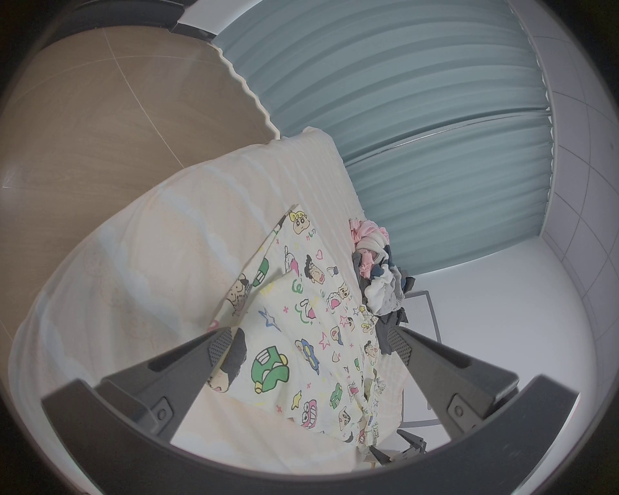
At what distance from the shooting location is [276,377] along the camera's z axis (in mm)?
129

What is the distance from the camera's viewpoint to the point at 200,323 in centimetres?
10.6

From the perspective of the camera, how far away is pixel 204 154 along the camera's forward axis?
2.031 feet

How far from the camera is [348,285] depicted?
17.78 inches

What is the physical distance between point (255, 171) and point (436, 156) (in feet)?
5.132

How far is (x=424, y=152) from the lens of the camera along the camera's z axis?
3.567ft

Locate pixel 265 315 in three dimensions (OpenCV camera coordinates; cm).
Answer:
(-4.0, 6.3, 14.6)

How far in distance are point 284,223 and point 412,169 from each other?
1.479 metres

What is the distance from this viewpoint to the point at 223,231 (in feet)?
0.514

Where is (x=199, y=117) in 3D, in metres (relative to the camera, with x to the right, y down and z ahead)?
(-0.545, -0.646, 0.606)

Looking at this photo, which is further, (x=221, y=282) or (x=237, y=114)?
(x=237, y=114)

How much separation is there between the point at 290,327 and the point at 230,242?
0.394ft

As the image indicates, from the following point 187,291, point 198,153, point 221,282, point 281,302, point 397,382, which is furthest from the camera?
point 397,382

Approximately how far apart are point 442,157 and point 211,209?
5.556 feet

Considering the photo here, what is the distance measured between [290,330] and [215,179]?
0.200 m

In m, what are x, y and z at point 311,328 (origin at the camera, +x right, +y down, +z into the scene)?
(0.004, 0.111, 0.216)

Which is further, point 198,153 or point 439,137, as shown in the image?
point 439,137

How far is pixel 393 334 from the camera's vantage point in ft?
0.287

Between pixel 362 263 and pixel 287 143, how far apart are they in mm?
448

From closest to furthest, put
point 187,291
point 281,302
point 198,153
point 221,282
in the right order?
point 187,291
point 221,282
point 281,302
point 198,153

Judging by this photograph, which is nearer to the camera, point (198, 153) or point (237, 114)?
point (198, 153)

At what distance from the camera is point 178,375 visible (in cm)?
4.3

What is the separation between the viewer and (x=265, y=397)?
117 millimetres
